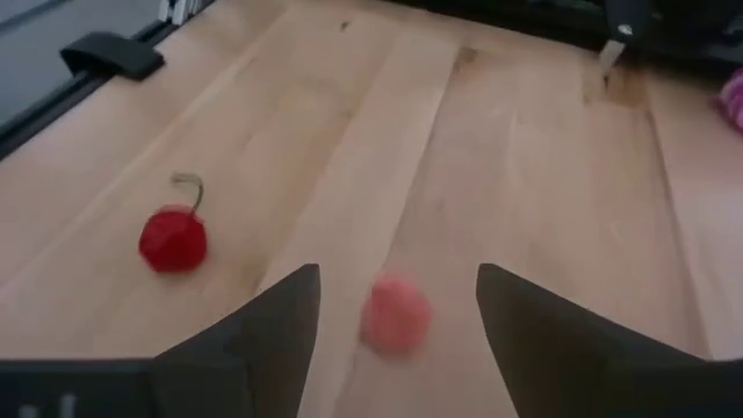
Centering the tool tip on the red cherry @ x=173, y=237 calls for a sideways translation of 8.6 cm left.
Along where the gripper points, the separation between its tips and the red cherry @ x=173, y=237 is 3.7 cm.
